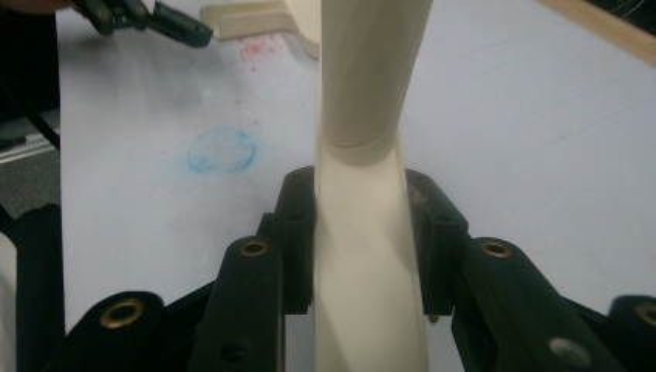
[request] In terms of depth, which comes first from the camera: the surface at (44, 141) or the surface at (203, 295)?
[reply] Pretty sure it's the surface at (203, 295).
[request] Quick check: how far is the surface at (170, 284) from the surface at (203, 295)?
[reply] Close to 13.2 centimetres.
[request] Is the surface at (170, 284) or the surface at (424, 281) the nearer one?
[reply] The surface at (424, 281) is the nearer one.
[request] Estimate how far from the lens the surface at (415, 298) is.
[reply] 7.8 centimetres, roughly.
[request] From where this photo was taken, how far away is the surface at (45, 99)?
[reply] 119.6 centimetres, roughly.
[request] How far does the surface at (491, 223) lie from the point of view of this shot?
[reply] I'd say 20.9 centimetres.
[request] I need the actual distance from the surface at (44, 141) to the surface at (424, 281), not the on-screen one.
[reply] Roughly 149.1 centimetres.
